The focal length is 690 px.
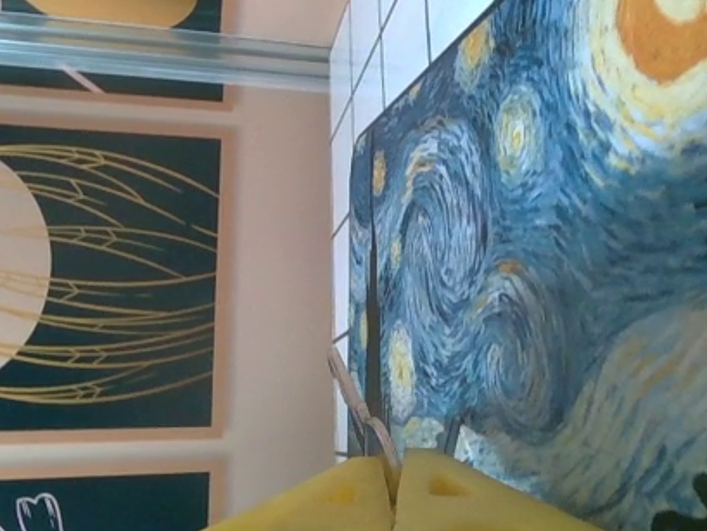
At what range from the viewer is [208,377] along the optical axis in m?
0.691

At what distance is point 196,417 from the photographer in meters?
0.680

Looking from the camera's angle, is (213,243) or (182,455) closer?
(182,455)

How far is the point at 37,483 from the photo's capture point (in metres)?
0.641

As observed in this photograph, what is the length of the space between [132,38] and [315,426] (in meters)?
0.452

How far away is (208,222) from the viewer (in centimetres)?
73.0

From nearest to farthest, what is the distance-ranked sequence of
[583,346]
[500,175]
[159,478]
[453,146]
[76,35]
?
1. [583,346]
2. [500,175]
3. [453,146]
4. [159,478]
5. [76,35]

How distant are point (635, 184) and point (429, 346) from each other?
0.076 m

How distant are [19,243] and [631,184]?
2.321 feet

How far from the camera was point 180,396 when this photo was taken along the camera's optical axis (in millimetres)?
682

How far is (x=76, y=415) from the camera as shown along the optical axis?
2.169 feet

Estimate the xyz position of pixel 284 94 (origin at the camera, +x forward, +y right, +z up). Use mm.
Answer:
(777, -79, 196)

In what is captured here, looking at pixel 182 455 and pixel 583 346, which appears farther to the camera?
pixel 182 455

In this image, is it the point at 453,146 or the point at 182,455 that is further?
the point at 182,455

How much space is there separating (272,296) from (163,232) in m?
0.132

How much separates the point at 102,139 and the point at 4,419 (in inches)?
11.56

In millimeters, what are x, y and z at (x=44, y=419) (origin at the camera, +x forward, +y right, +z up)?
(655, -291, -144)

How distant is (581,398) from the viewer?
0.295ft

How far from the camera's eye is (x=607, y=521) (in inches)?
3.28

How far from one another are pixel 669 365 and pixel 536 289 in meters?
0.032

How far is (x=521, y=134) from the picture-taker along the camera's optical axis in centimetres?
11.0

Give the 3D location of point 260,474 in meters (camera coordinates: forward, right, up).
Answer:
(0.674, -0.090, -0.203)

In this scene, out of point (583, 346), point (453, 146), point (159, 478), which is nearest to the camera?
point (583, 346)
